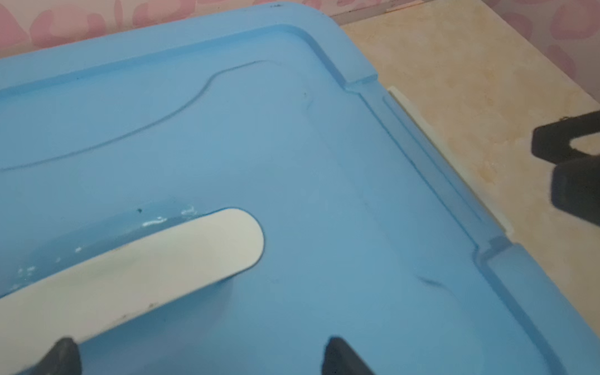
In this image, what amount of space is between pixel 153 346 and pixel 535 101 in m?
0.579

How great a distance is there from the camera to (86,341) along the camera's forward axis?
118 mm

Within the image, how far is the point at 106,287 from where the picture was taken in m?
0.126

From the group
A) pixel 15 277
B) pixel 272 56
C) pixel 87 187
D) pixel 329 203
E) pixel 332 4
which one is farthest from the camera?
pixel 332 4

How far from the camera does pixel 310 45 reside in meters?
0.224

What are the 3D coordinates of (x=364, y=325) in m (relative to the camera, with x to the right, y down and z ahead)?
(0.022, 0.048, 0.160)

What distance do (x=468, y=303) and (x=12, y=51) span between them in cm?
40.2

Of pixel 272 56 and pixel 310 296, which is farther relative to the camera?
pixel 272 56

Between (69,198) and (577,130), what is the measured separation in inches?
10.14

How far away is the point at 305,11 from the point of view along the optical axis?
23.0 cm

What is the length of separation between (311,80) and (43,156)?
5.62 inches

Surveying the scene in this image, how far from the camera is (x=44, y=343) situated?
0.368 ft

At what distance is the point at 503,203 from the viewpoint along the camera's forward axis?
18.32 inches

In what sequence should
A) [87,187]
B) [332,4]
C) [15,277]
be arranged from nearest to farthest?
[15,277] < [87,187] < [332,4]

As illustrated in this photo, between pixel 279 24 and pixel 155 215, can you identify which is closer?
pixel 155 215

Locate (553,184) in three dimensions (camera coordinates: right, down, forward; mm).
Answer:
(90, -3, 171)

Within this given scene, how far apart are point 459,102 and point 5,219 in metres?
0.513

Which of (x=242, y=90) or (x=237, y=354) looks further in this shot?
(x=242, y=90)

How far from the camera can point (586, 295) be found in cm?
44.8

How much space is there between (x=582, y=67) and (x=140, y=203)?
0.713m

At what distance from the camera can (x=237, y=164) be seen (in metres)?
0.171

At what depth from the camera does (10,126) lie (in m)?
0.138

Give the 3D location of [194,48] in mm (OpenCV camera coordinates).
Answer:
(-57, -71, 192)
